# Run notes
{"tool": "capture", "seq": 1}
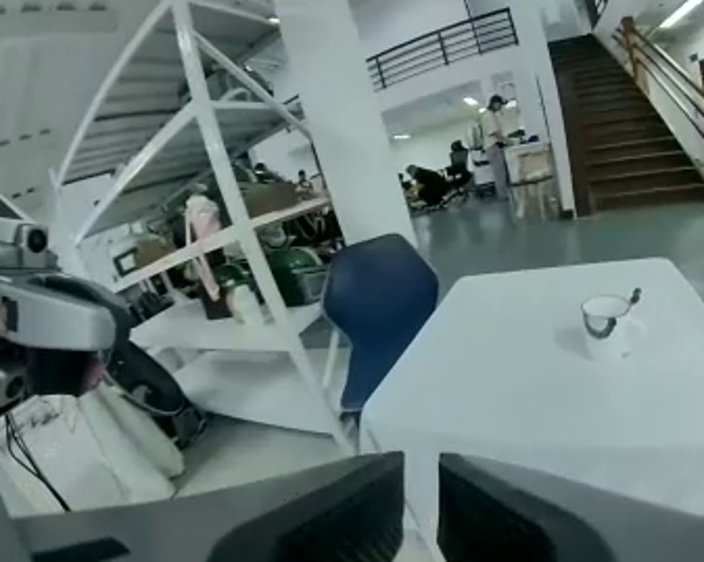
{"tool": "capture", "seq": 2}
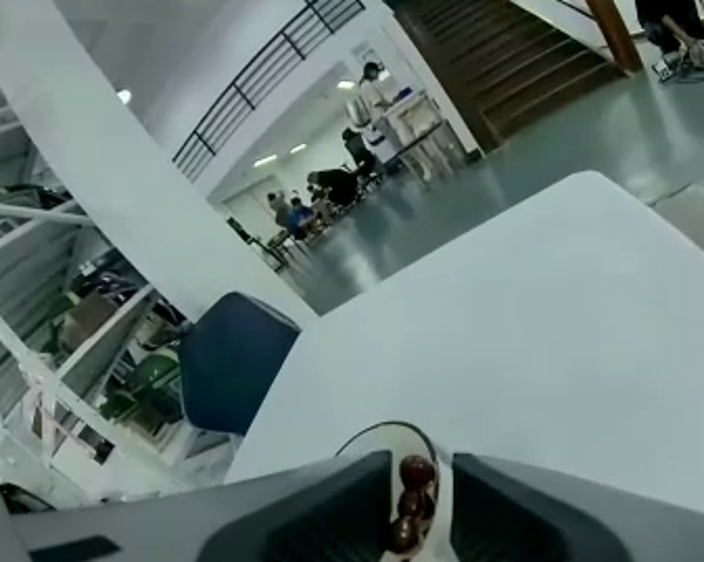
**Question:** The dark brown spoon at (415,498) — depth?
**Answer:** Around 0.3 feet.

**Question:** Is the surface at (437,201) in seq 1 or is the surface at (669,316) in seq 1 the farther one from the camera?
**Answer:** The surface at (437,201) in seq 1.

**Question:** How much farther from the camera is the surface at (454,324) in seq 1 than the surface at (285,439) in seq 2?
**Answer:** 1.0 feet.

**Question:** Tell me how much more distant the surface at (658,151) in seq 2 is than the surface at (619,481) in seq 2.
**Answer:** Around 2.4 feet.

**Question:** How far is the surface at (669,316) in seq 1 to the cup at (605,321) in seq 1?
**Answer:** Around 0.8 feet.

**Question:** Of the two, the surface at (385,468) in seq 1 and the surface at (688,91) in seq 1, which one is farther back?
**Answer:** The surface at (688,91) in seq 1.

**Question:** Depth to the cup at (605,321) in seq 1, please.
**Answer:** Around 1.2 feet.

